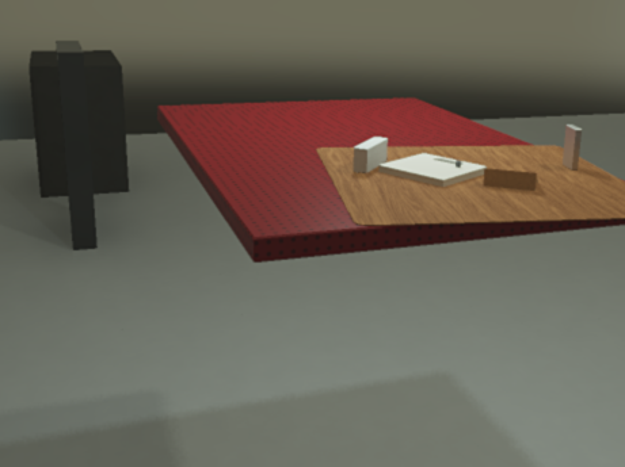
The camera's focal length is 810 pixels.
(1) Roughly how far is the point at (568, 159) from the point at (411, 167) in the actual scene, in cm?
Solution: ~23.7 cm.
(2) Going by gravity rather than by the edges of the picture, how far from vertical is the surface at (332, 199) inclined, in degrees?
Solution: ~89 deg.
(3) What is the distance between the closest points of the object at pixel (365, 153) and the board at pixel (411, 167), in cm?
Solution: ~1.1 cm.
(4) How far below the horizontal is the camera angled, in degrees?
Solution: ~19 deg.
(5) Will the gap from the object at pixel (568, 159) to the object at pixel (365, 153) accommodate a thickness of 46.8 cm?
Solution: No.
